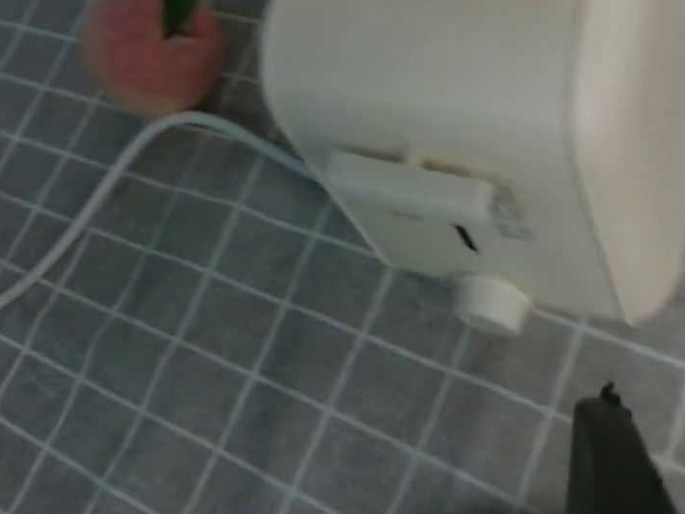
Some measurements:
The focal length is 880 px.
Input: Is it the point at <328, 380> or the point at <502, 23> that's closer to the camera?
1) the point at <502, 23>
2) the point at <328, 380>
Output: 1) the point at <502, 23>
Input: What distance is the point at <381, 237> from the camera at?
1) 36.4 centimetres
2) 53.4 centimetres
Output: 1) 36.4 centimetres
Input: Please report the distance between the lens and the point at <523, 374>.
1) 19.6 centimetres
2) 9.8 centimetres
3) 39.4 centimetres
4) 4.9 centimetres
Output: 3) 39.4 centimetres
Input: Find the distance between the point at <106, 498> and the camera.
1) 45.4 centimetres
2) 72.7 centimetres
Output: 1) 45.4 centimetres
Input: Between the point at <517, 366> and the point at <3, 276>, which is at greater depth?
1) the point at <517, 366>
2) the point at <3, 276>
Output: 2) the point at <3, 276>
Input: What distance separates the point at <106, 498> from the point at <517, 366>?
1) 10.9 centimetres
2) 22.0 centimetres
3) 15.5 centimetres
Output: 2) 22.0 centimetres
